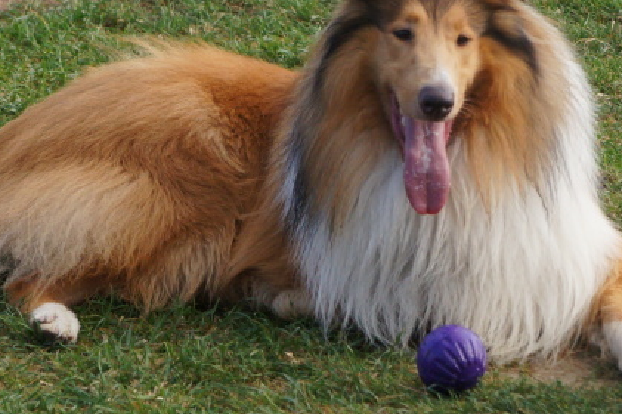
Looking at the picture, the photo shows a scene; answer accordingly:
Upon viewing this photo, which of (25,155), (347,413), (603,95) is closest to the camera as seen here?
(347,413)

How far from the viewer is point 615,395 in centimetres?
397

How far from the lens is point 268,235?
4.64m

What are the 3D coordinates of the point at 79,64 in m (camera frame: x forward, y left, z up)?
(6.46, 1.03, 0.63)

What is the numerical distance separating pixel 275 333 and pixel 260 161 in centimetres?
63

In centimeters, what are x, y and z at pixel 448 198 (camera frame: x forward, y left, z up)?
(429, -40, 2)

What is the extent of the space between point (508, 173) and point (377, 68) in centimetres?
50

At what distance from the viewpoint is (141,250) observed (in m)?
4.58

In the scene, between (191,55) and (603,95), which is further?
(603,95)

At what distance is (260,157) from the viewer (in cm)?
481

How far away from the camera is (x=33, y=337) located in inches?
172

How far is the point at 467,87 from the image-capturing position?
4.18 meters

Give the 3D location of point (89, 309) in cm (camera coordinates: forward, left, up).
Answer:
(455, 68, -31)

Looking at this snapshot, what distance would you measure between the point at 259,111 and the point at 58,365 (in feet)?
3.83

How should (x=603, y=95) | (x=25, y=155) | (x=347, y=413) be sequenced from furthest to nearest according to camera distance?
(x=603, y=95) → (x=25, y=155) → (x=347, y=413)

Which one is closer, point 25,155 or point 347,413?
point 347,413

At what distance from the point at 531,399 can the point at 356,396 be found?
0.47 meters

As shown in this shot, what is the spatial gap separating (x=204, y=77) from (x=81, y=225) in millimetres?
732

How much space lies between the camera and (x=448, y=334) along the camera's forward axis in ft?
13.4

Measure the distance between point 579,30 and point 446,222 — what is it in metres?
2.76

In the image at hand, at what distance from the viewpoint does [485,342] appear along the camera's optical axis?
427cm

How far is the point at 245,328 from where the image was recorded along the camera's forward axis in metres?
4.48
